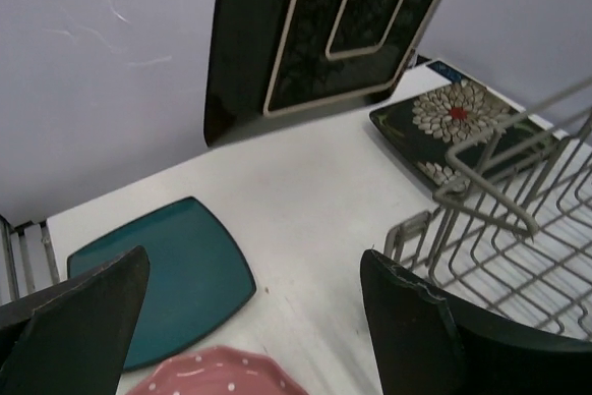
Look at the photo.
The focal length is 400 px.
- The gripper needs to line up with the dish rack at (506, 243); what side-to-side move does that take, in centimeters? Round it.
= right 28
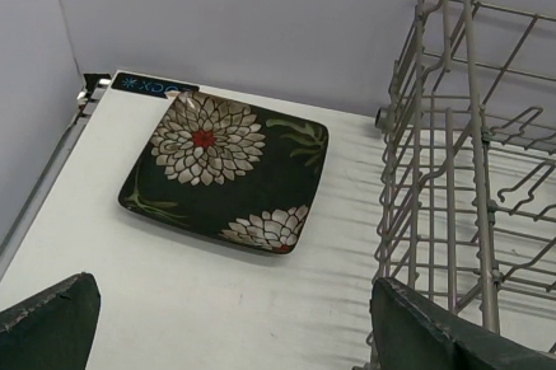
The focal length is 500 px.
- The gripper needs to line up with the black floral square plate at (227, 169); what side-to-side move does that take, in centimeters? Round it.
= left 2
